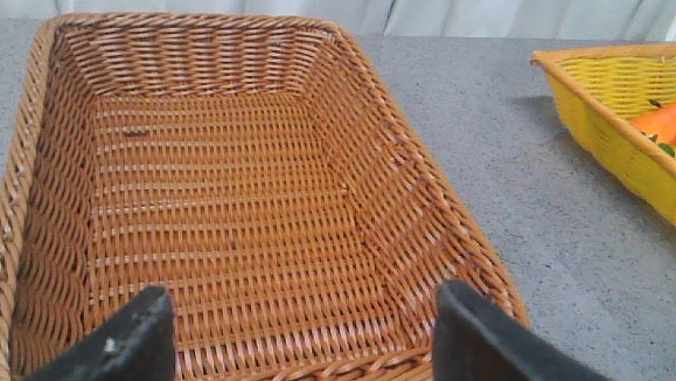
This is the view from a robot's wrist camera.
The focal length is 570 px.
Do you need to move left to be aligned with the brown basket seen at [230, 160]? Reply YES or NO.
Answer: YES.
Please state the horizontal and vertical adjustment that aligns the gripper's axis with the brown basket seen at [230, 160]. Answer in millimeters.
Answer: Left by 48 millimeters and down by 55 millimeters.
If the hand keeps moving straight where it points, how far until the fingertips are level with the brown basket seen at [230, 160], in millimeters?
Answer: About 298 millimeters.
